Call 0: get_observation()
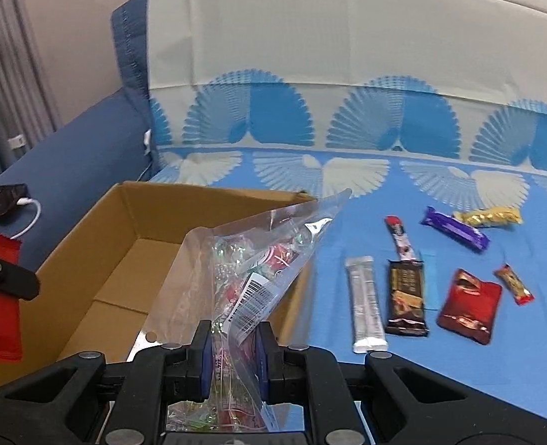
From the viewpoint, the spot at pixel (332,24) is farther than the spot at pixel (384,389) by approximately 54 cm.
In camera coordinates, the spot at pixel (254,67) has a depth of 68 cm.
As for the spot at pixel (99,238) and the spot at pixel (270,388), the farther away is the spot at pixel (99,238).
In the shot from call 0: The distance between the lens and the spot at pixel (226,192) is 48 cm.
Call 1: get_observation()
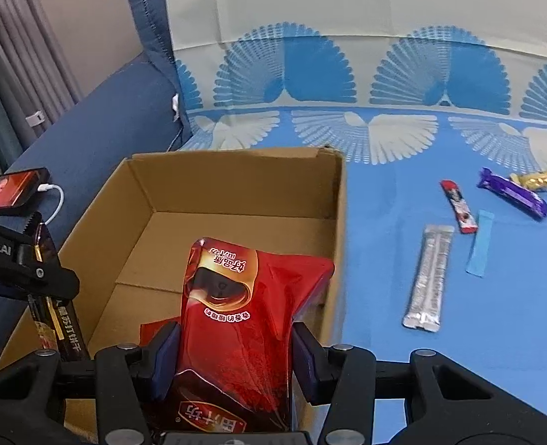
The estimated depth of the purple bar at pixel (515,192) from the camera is 45 cm.
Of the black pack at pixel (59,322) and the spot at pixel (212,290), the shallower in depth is the spot at pixel (212,290).
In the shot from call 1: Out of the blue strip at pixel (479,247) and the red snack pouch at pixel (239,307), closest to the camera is the red snack pouch.
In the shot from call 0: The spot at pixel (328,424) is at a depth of 6 cm.
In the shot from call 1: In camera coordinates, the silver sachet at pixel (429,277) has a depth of 40 cm.
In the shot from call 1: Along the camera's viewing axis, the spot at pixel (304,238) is 45 cm out.
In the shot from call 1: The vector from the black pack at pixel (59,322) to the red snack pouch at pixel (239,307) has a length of 13 cm.
